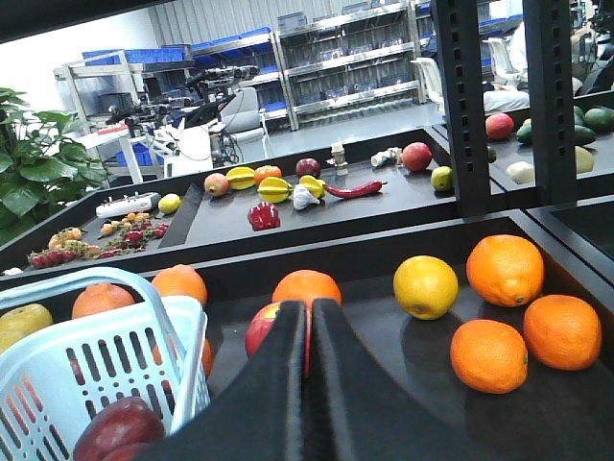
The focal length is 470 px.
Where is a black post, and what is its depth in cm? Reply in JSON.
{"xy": [455, 16], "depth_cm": 69.0}
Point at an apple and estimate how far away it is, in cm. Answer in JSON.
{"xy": [416, 156], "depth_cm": 127.1}
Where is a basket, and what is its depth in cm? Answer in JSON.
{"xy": [73, 367], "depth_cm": 50.3}
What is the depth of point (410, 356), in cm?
57.3
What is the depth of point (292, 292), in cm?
63.7
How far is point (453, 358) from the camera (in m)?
0.494
